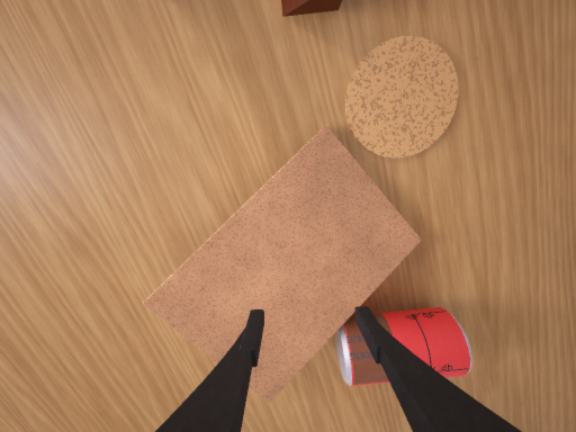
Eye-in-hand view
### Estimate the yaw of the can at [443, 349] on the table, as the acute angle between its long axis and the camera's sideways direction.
6 degrees.

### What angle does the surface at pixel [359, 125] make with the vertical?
90 degrees.

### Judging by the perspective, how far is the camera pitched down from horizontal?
74 degrees.

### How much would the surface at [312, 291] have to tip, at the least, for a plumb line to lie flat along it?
75 degrees.

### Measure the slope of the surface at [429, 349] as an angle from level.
34 degrees.

